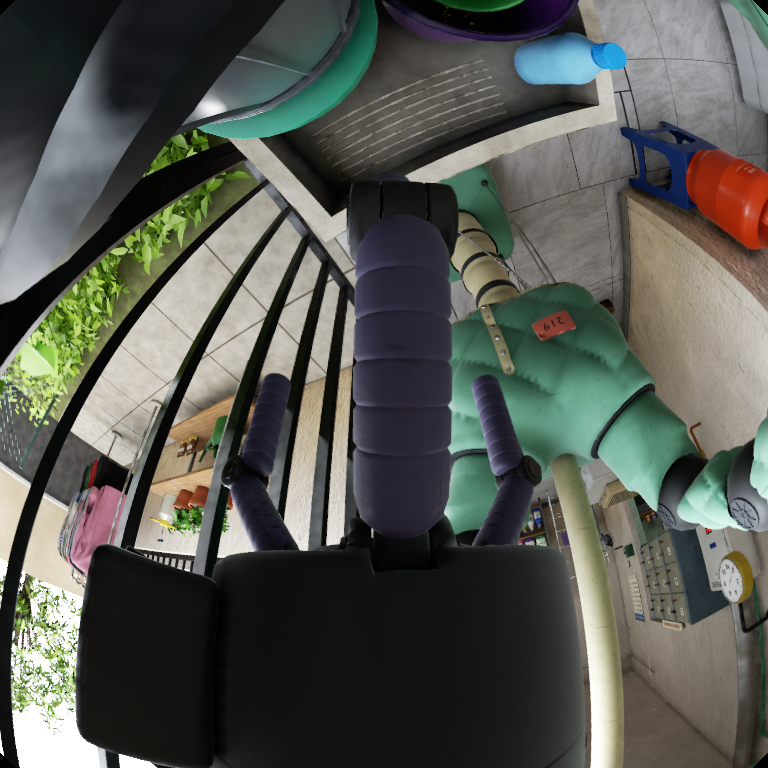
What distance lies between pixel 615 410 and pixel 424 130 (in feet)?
1.835

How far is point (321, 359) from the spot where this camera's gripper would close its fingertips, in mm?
1893

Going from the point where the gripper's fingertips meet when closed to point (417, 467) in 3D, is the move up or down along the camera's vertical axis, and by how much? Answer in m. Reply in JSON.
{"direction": "down", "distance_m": 0.031}

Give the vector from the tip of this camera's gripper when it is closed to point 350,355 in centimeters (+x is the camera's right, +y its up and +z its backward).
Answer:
(-20.5, 15.4, -182.8)

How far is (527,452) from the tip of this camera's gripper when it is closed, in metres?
0.404

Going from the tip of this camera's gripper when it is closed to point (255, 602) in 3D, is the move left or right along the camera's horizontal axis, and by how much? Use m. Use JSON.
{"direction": "left", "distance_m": 0.018}

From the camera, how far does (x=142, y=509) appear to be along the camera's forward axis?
29.1 centimetres

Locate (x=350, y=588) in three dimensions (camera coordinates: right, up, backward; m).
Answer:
(-0.004, -0.025, -0.034)

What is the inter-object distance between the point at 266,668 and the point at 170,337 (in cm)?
225.8

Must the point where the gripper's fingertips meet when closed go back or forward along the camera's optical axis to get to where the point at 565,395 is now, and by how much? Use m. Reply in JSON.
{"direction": "forward", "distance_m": 0.281}

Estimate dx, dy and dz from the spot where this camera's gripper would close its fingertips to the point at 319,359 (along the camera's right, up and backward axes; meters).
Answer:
(-0.403, 0.132, -1.847)

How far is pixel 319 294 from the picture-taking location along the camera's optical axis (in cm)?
94.0

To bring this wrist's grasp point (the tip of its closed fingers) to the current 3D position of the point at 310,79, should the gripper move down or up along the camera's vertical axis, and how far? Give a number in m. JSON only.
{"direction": "up", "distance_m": 0.258}

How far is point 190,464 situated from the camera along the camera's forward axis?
2.216 m

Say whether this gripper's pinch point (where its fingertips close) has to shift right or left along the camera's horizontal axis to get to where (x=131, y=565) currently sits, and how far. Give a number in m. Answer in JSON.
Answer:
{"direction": "left", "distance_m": 0.037}

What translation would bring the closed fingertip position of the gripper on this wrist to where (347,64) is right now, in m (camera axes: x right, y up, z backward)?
(-0.037, 0.306, -0.081)

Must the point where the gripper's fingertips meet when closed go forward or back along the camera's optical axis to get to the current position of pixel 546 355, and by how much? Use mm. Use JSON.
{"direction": "forward", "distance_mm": 304}

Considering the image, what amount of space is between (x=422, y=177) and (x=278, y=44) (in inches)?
15.15

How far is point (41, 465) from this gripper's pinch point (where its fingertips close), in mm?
377

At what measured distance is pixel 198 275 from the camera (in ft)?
4.813
